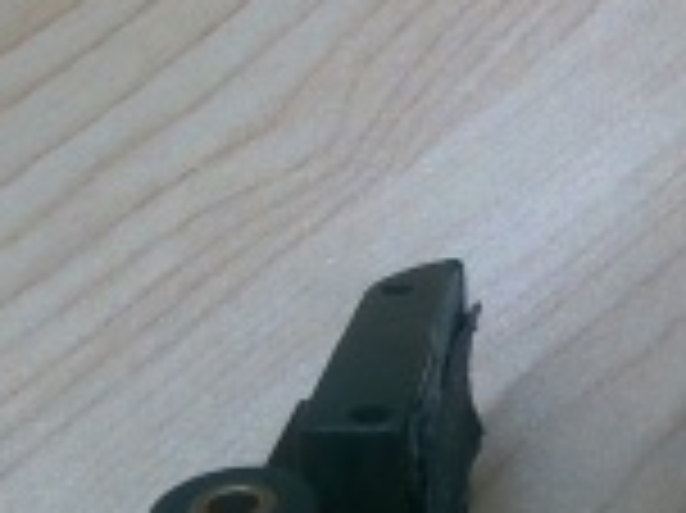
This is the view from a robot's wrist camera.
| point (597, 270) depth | 0.12 m |
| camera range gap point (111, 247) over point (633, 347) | 0.02 m |
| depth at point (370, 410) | 0.07 m |
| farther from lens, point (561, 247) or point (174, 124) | point (174, 124) |
